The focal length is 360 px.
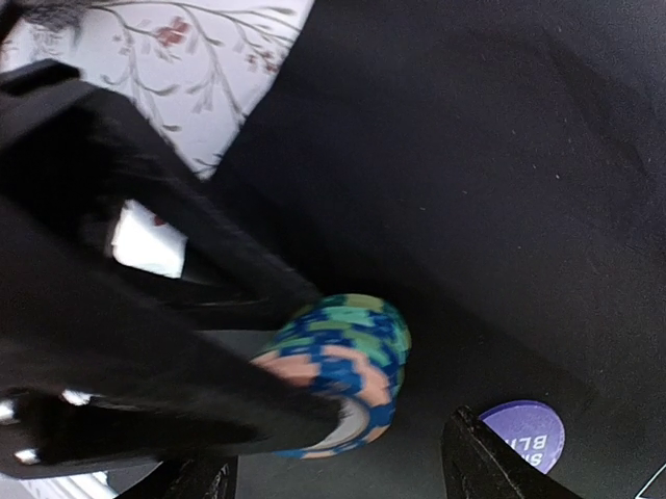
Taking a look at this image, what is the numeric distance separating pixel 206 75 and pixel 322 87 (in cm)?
4.7

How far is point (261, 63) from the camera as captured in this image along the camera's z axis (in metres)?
0.114

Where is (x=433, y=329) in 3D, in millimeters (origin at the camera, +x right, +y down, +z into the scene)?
(32, 27, 111)

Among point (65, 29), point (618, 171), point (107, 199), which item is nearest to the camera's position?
point (107, 199)

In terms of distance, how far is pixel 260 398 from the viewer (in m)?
0.053

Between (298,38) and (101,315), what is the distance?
0.111m

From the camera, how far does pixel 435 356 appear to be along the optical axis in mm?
111

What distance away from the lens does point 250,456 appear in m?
0.125

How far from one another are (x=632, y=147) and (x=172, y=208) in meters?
0.148

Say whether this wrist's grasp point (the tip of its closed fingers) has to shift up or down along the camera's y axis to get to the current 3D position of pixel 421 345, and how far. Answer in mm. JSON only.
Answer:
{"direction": "up", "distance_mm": 20}

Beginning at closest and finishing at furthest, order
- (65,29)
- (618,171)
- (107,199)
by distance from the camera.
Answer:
(107,199), (618,171), (65,29)

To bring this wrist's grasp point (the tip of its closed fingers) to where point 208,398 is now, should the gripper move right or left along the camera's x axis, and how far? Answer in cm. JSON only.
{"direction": "left", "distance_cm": 2.0}

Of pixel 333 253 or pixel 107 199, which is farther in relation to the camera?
pixel 333 253

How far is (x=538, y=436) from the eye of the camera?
0.106 metres

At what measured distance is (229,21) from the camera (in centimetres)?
11.5

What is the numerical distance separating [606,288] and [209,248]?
12.8cm

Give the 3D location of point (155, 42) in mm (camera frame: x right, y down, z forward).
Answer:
(-76, -87, 120)

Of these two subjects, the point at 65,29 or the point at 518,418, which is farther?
the point at 65,29

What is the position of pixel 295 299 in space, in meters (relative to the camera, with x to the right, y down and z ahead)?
(-0.011, 0.014, 0.095)

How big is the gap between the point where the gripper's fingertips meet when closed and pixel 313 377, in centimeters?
3.8

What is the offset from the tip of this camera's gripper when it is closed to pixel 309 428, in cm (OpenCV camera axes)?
(-0.6, -1.6, -2.9)

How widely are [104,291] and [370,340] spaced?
6.0 cm

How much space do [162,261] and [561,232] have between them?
14.3 centimetres

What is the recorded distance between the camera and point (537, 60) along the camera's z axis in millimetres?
97

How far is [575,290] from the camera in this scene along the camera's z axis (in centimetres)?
10.2

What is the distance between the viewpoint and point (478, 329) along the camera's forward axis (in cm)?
10.8
